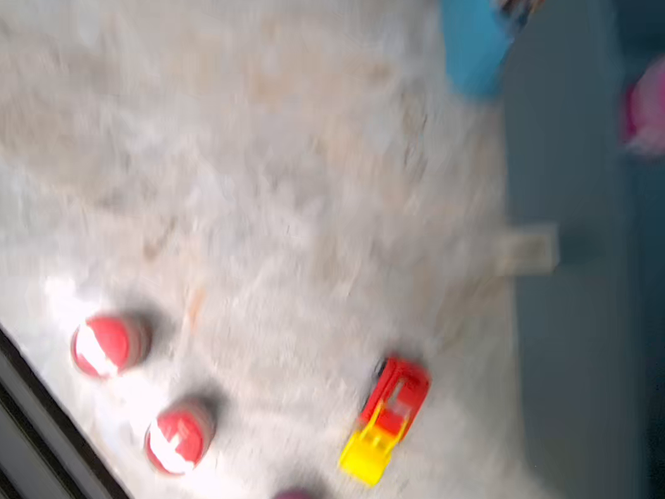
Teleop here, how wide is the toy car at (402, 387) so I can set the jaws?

Around 2.8 cm

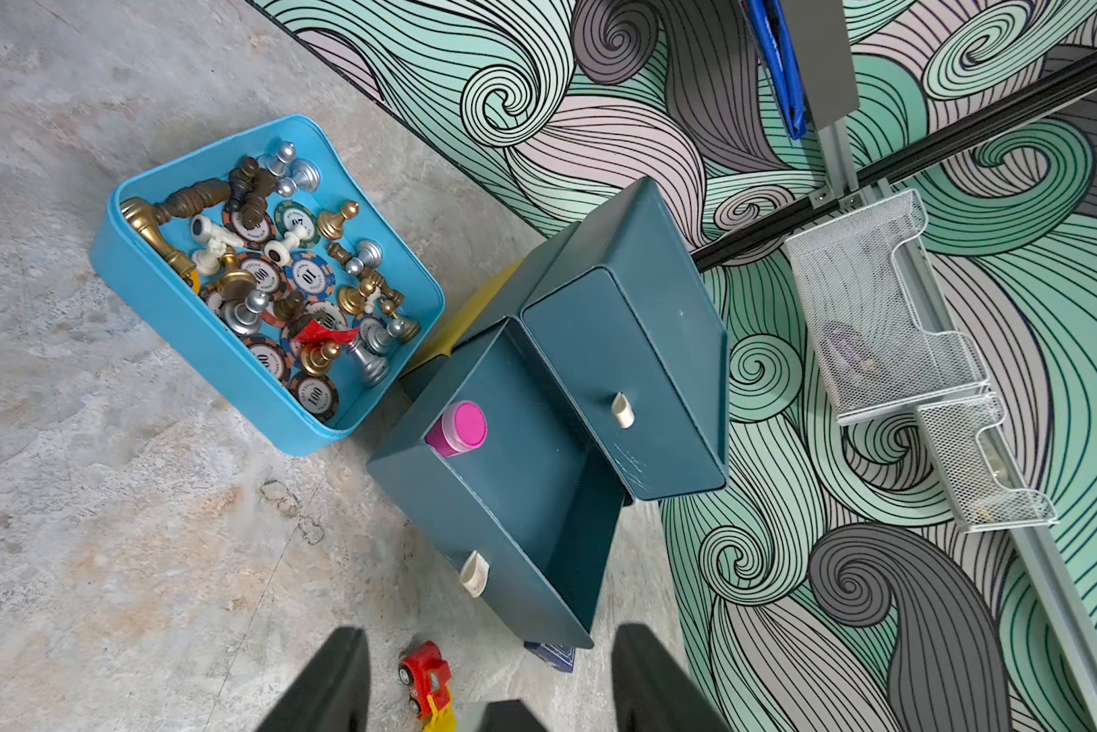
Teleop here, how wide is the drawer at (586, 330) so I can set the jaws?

Around 7.3 cm

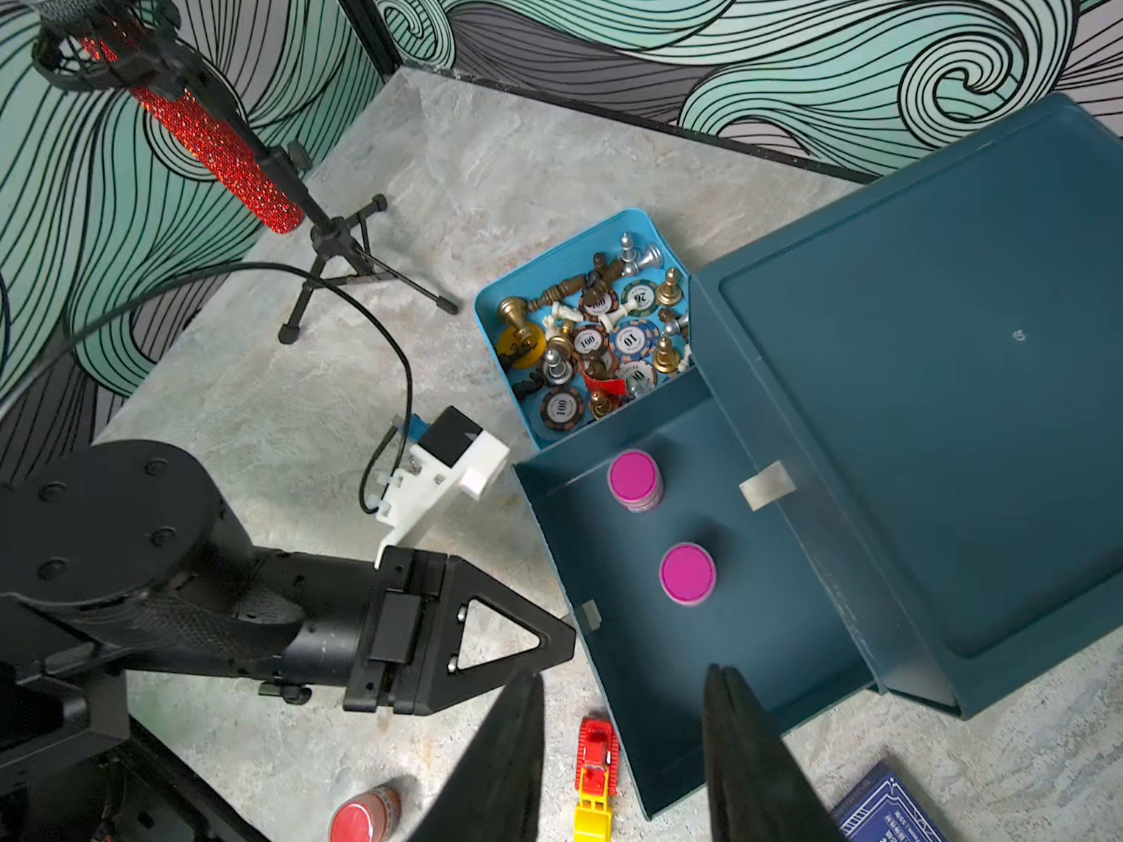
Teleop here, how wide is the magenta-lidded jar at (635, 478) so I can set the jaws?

Around 3.6 cm

